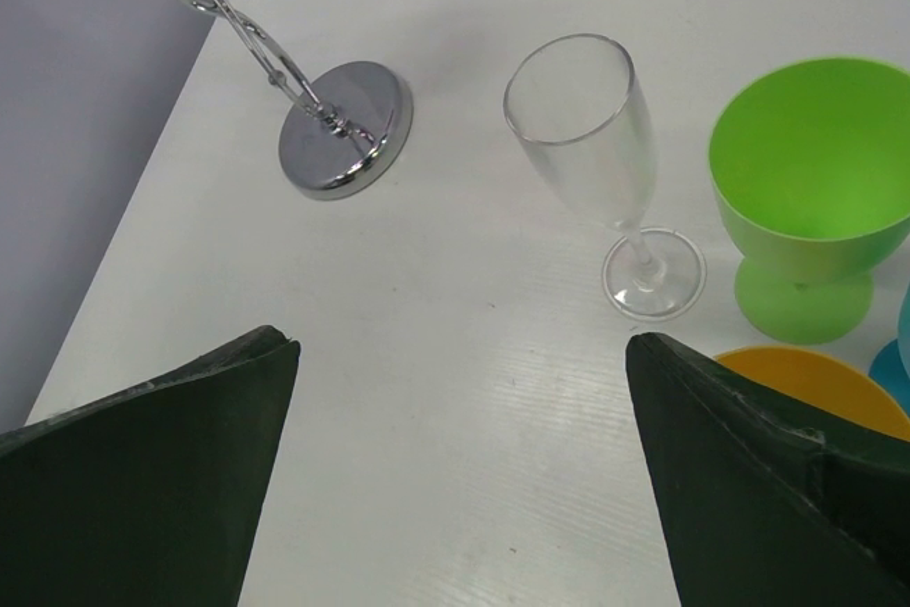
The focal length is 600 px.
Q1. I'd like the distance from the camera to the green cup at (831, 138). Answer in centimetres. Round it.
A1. 26 cm

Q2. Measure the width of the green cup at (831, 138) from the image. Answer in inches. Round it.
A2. 3 in

